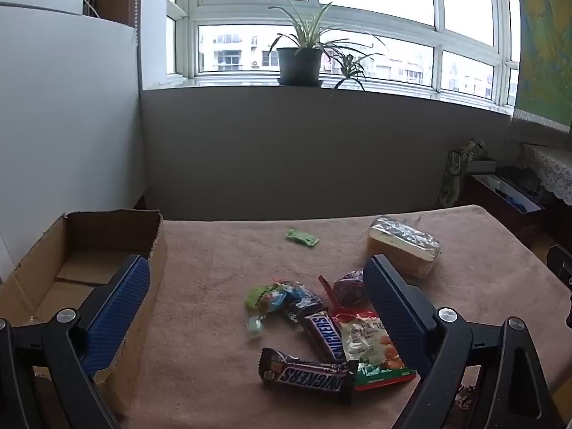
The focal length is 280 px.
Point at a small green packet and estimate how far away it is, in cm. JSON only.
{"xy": [302, 238], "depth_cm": 41.1}
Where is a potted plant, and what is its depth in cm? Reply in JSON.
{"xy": [299, 59], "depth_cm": 77.8}
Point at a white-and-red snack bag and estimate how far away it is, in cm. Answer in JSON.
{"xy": [372, 348], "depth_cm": 20.9}
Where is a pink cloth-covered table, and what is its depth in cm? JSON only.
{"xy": [216, 267], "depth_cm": 35.5}
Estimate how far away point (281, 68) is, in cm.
83.0
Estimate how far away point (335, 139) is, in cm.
87.0
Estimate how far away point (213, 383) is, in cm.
19.8
